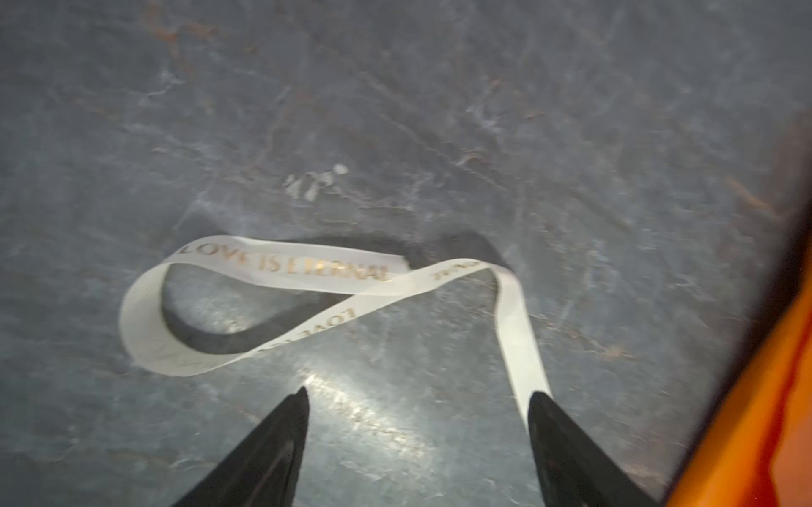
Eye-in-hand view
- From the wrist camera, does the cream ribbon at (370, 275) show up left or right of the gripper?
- Left
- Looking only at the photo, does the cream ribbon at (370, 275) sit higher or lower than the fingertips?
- Higher
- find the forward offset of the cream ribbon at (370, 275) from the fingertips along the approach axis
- 0.095 metres
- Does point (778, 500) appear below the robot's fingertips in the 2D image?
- Yes
